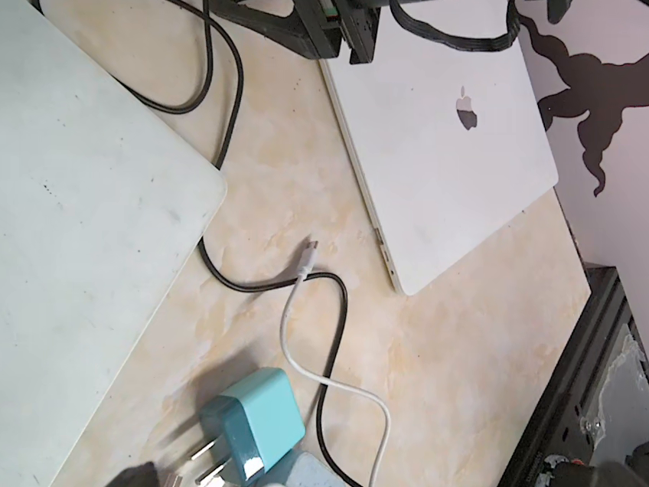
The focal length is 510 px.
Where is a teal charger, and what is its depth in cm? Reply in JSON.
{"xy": [251, 416], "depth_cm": 26.7}
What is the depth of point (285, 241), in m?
0.33
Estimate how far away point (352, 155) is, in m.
0.38
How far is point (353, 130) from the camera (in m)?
0.38
